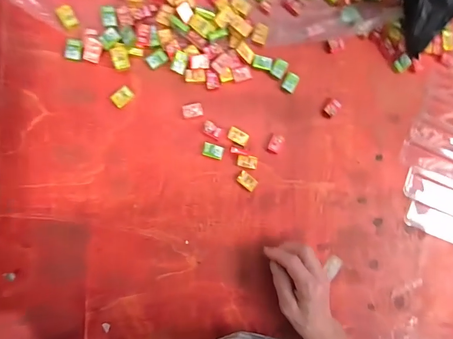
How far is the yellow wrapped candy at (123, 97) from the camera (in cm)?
40.7
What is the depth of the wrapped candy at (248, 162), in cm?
43.3
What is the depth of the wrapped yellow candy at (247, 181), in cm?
43.5
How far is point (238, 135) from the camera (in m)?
0.428
